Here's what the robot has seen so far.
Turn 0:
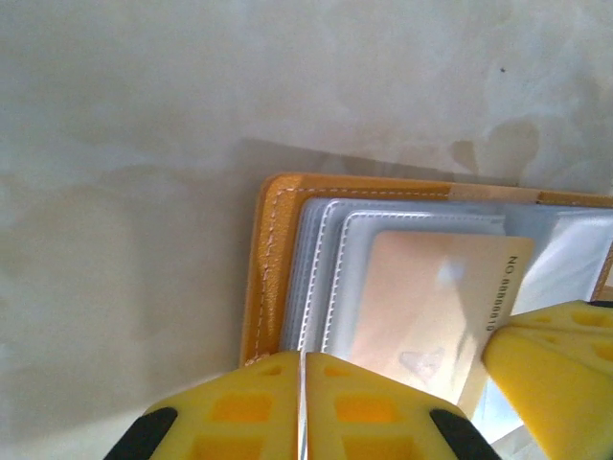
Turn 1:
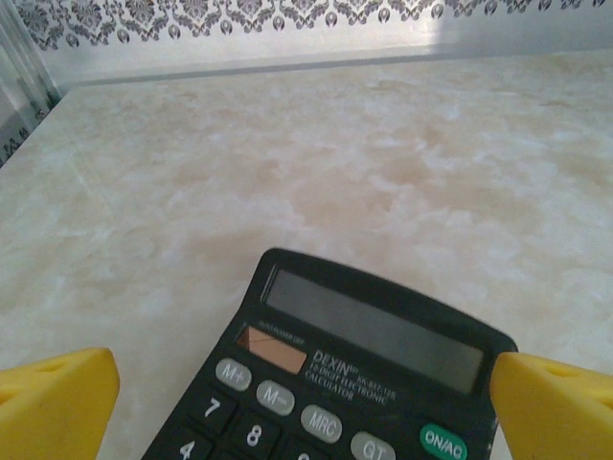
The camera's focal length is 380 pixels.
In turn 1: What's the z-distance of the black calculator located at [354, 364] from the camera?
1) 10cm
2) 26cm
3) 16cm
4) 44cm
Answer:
3) 16cm
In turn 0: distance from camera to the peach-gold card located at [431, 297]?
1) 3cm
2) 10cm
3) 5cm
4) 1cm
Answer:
2) 10cm
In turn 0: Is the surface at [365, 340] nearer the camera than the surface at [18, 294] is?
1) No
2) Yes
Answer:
1) No
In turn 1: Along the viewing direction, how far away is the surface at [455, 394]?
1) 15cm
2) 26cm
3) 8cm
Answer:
1) 15cm
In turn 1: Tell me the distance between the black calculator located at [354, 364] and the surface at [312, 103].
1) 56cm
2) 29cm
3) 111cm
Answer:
2) 29cm
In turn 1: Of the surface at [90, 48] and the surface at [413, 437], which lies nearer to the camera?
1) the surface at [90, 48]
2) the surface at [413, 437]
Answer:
2) the surface at [413, 437]
